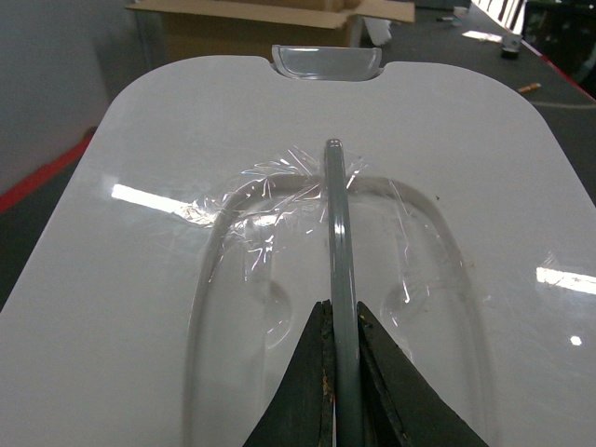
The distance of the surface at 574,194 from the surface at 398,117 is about 9 centimetres.
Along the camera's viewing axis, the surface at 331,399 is 7 centimetres out.
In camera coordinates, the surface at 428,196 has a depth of 16 centimetres.
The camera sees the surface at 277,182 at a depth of 16 centimetres.
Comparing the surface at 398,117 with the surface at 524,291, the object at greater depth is the surface at 398,117.
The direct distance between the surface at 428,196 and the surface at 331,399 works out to 11 centimetres.
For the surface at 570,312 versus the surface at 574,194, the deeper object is the surface at 574,194.
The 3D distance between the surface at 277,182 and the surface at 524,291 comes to 10 centimetres.
